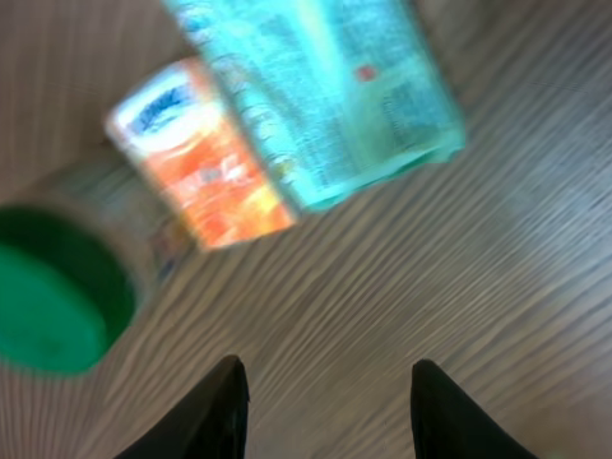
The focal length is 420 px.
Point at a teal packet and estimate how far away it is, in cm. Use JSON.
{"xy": [321, 63], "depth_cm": 13.9}
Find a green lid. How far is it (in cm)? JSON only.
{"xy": [27, 295], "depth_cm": 13.8}
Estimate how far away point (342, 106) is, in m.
0.143
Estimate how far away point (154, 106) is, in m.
0.155
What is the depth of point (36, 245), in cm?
13.5
